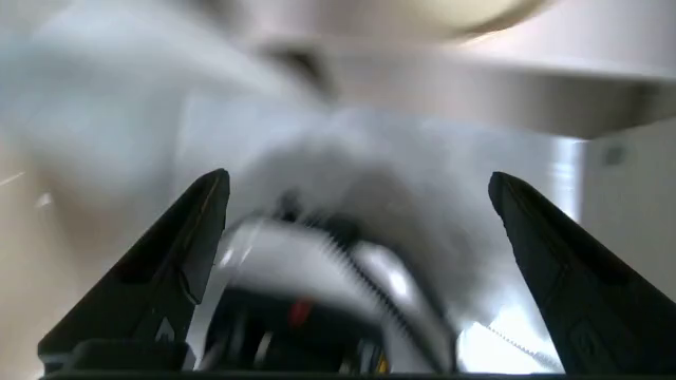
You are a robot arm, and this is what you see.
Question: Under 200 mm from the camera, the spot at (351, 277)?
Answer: no

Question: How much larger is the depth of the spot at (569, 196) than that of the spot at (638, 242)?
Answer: 293 mm

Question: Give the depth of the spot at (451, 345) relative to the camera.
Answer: 482 mm

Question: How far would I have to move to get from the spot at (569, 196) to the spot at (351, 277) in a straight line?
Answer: 428 mm

